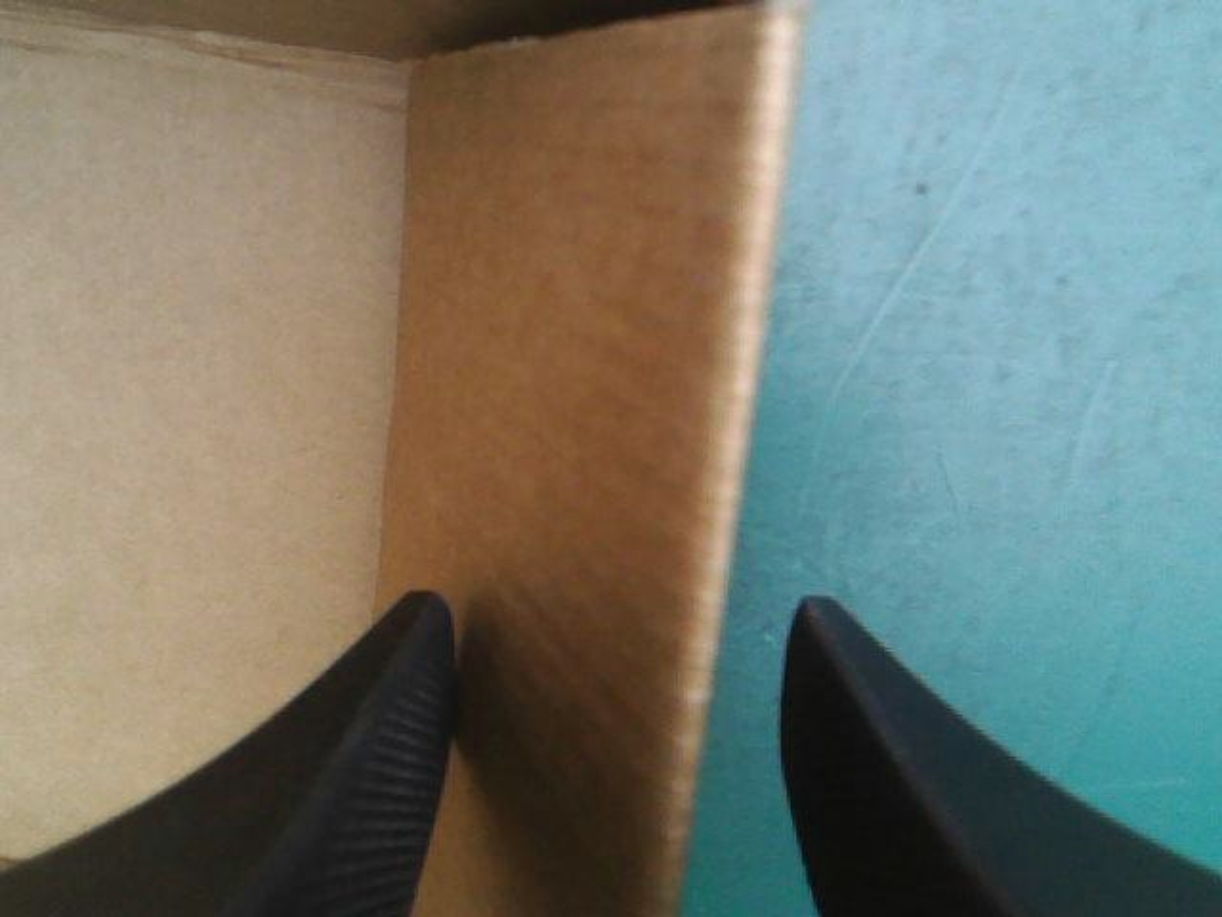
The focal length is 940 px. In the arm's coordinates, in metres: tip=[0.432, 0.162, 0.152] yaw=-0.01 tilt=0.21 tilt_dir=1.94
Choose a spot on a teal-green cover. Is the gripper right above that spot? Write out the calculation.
Teal-green cover: at (986, 453)
Spot straight below the gripper: (619, 662)
Error right in the image ≈ 0.065 m
Error up in the image ≈ 0.017 m
Image right, in the arm's axes = (cos(yaw), sin(yaw)) = (cos(-0.01), sin(-0.01)) = (1.000, -0.010)
Image up, in the arm's axes = (-sin(yaw), cos(yaw)) = (0.010, 1.000)
Move = error right * image right + error up * image up = 0.065 * (1.000, -0.010) + 0.017 * (0.010, 1.000) = (0.065, 0.016) m
New position = tip + move = (0.432, 0.162) + (0.065, 0.016) = (0.497, 0.178) m
Distance to move = sqrt(0.065^2 + 0.016^2) = 0.067 m
Lined up (within 0.02 m)? 0.067 >= 0.02, so no
